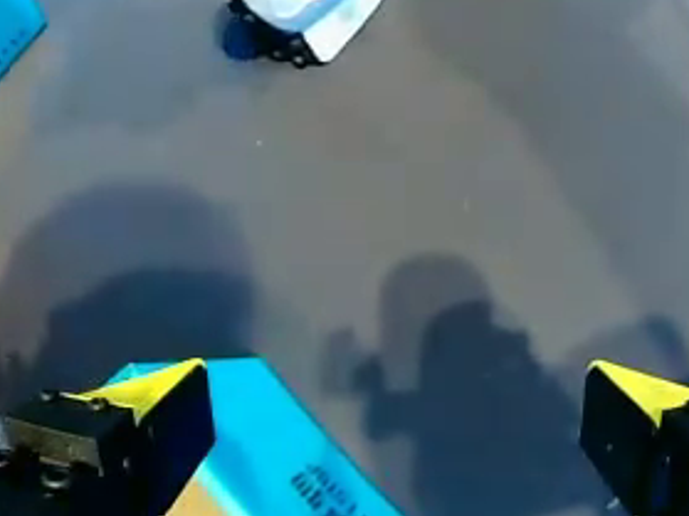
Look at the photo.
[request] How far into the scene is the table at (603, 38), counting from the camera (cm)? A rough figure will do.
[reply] 32 centimetres
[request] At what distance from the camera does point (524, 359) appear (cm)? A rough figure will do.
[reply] 31 centimetres
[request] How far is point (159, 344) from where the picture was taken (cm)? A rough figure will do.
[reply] 37 centimetres
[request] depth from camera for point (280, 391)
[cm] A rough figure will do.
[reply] 33 centimetres
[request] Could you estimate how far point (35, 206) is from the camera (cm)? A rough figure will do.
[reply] 41 centimetres
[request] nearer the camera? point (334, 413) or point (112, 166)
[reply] Point (334, 413)
